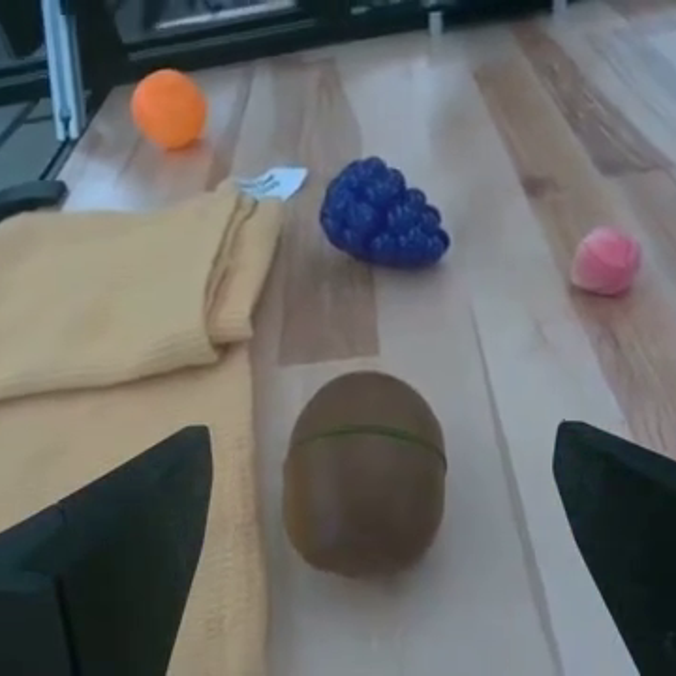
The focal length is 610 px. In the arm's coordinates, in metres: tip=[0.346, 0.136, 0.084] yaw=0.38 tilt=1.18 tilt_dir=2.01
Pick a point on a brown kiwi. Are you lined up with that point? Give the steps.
Brown kiwi: at (365, 466)
Going straight down, the gripper lands at: (414, 655)
Gap right in the picture ≈ -0.008 m
Gap up in the picture ≈ 0.038 m
Picture right, in the arm's axes = (cos(yaw), sin(yaw)) = (cos(0.38), sin(0.38)) = (0.929, 0.371)
Picture up, in the arm's axes = (-sin(yaw), cos(yaw)) = (-0.371, 0.929)
Move = gap right × picture right + gap up × picture up = -0.008 × (0.929, 0.371) + 0.038 × (-0.371, 0.929) = (-0.022, 0.032) m
Target = tip + move = (0.346, 0.136) + (-0.022, 0.032) = (0.324, 0.168) m
Distance to move = √((-0.022)² + 0.032²) = 0.039 m
Lined up (within 0.02 m)? 0.039 ≥ 0.02, so no
